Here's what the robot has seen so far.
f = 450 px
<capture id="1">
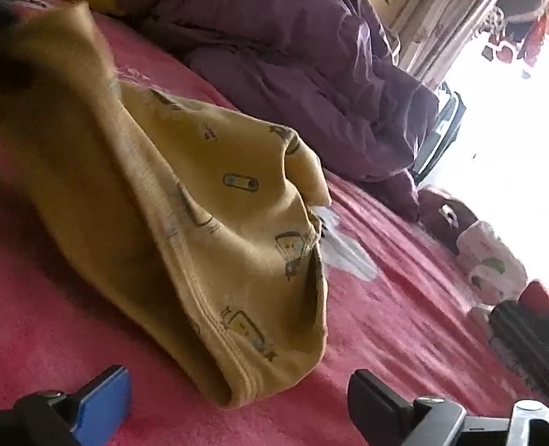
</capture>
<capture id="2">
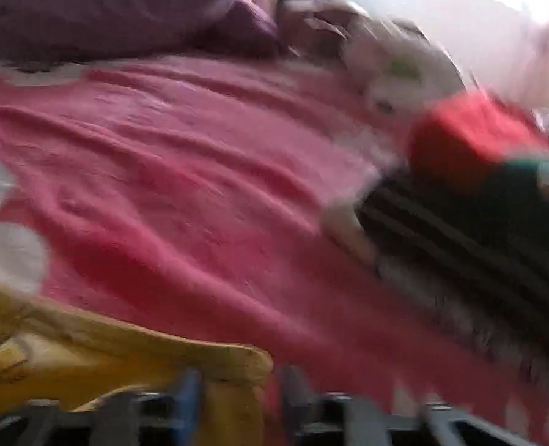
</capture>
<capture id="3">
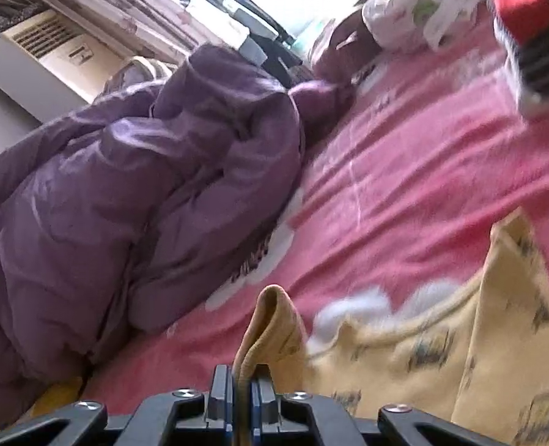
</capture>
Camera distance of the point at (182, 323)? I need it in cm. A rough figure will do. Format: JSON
{"value_cm": 66}
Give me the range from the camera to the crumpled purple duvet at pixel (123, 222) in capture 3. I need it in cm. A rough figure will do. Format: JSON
{"value_cm": 70}
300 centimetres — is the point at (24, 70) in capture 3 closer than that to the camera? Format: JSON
{"value": true}
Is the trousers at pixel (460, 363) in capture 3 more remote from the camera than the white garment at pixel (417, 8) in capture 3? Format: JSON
{"value": false}
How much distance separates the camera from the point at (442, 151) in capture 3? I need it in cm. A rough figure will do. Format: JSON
{"value_cm": 42}
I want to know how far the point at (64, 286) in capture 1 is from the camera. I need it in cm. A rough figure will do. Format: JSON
{"value_cm": 17}
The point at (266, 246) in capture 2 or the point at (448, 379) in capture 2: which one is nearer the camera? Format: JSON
{"value": "point at (448, 379) in capture 2"}
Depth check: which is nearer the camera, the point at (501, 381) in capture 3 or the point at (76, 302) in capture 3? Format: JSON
{"value": "point at (501, 381) in capture 3"}
